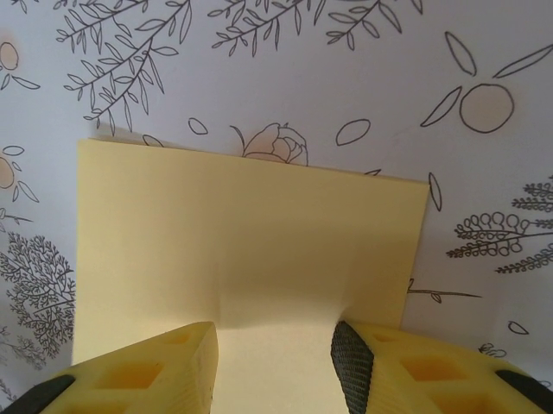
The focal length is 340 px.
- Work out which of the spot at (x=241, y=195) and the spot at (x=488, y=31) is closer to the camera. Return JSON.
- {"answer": "spot at (x=488, y=31)"}
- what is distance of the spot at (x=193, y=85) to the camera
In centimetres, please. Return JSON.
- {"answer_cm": 8}
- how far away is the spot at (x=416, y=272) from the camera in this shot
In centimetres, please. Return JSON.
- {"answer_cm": 8}
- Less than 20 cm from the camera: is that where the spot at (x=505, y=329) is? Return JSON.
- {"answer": true}
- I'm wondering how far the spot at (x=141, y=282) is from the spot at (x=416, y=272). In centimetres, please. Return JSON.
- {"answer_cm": 8}
